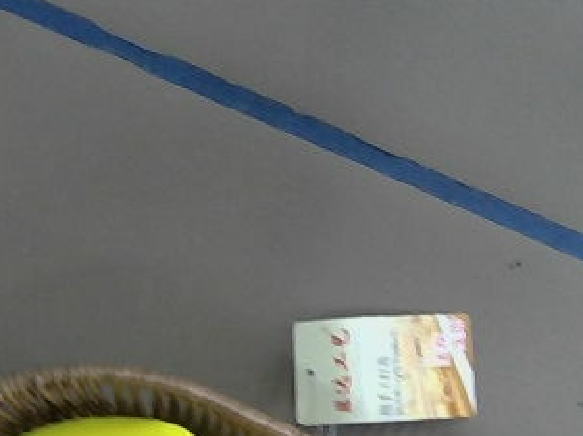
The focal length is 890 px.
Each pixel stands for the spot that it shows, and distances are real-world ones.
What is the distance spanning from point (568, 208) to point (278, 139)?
0.402ft

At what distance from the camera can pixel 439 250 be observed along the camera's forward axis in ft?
1.19

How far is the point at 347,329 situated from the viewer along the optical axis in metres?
0.36

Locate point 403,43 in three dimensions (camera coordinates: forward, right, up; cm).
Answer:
(36.6, 4.6, 7.1)

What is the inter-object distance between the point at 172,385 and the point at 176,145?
10.3 cm

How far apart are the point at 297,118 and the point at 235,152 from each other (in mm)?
29

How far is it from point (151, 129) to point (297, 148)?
0.06 metres

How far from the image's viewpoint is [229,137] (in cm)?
36.8

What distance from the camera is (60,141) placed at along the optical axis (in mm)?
370

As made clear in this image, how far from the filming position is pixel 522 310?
361mm

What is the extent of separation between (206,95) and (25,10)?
0.08 m

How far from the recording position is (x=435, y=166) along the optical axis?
14.34 inches

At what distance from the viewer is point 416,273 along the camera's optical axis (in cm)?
36.3

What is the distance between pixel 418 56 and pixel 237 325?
133 millimetres

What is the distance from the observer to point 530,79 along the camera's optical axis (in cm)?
36.4

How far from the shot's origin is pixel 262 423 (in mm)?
317

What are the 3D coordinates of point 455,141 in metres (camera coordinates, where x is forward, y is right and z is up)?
(0.364, 0.067, 0.031)

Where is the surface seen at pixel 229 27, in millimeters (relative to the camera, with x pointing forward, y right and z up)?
(369, -25, 77)
